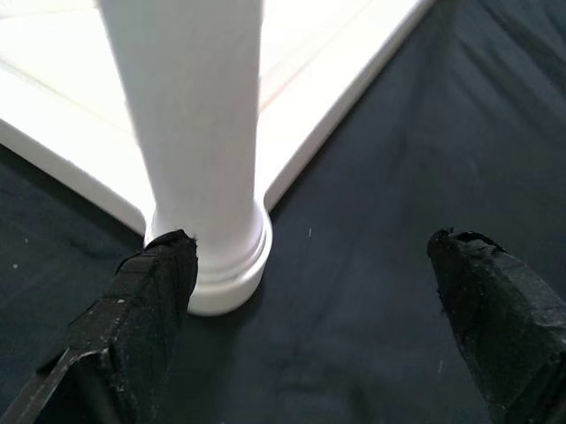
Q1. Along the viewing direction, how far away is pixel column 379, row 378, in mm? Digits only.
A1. 162

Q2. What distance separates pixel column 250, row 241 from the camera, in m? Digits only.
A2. 0.153

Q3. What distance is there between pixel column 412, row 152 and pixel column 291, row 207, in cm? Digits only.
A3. 11.0

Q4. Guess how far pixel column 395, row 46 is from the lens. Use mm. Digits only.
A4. 336

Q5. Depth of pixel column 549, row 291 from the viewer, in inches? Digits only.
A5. 2.7

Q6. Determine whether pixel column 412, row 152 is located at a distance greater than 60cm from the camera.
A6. No

